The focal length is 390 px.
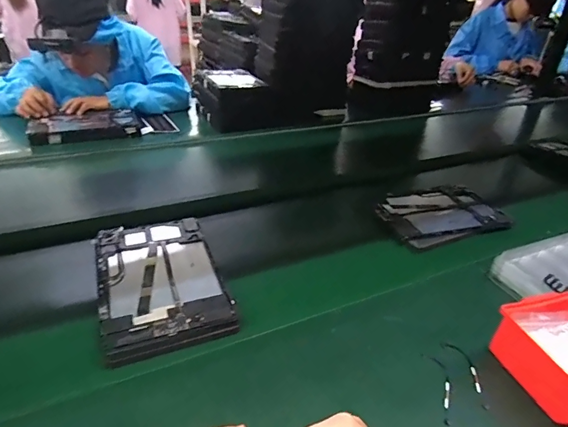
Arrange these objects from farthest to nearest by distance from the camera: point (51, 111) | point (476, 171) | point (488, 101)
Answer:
point (488, 101)
point (476, 171)
point (51, 111)

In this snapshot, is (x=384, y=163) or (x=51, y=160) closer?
(x=51, y=160)

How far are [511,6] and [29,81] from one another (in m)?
1.887

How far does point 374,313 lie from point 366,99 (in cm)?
103.2

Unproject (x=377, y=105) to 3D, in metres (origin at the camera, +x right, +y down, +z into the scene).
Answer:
(0.329, -0.381, 1.388)

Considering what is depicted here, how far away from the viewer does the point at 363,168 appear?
4.132ft

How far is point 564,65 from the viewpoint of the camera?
2.023 m

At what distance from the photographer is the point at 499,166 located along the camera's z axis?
3.614 feet

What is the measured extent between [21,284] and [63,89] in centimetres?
66.3

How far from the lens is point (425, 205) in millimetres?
747

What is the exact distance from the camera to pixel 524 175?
1059 millimetres

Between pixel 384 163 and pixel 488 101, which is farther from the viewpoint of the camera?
pixel 488 101

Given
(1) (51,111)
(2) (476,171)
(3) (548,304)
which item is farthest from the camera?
(2) (476,171)

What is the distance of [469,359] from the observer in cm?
46.7

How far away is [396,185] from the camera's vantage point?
49.64 inches

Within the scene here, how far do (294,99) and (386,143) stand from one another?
324 mm

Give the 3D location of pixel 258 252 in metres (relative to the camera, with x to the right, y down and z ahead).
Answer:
(-0.061, 0.093, 0.930)

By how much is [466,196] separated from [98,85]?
1.062m

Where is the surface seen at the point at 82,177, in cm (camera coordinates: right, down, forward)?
(-49.3, -8.9, 96.3)

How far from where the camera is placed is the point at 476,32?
176.5cm

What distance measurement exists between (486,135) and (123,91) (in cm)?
134.9

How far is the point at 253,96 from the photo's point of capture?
112.0cm

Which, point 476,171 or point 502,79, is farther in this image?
point 502,79
